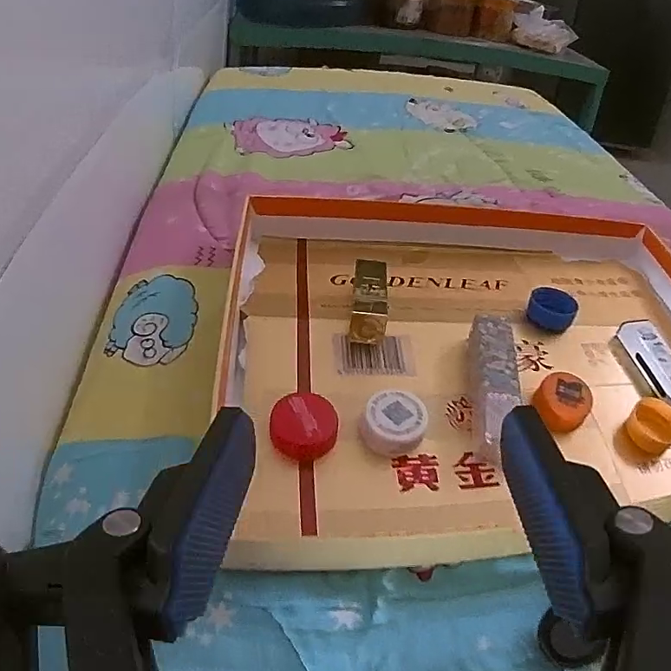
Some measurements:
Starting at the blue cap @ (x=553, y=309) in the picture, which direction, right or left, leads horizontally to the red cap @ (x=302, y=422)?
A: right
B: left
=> B
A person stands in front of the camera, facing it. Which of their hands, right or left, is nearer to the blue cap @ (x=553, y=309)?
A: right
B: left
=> B
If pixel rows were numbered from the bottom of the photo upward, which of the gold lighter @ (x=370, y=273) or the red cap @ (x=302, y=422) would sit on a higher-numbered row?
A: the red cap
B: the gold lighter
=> B
